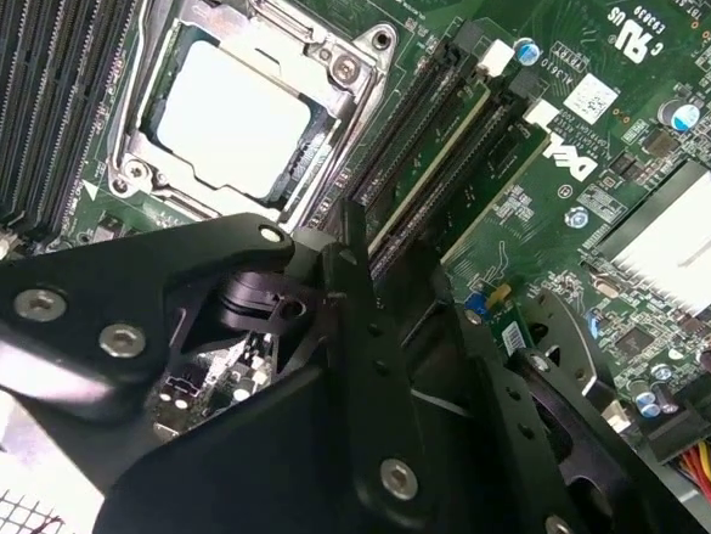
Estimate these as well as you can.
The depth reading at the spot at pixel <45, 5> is 149 mm.
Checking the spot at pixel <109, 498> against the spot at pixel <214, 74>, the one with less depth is the spot at pixel <109, 498>.
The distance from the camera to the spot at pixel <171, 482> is 56 mm.
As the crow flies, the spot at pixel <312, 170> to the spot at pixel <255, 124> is 25 mm.
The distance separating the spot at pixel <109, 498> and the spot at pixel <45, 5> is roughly 161 mm.
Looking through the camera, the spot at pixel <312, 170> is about 170 mm away.
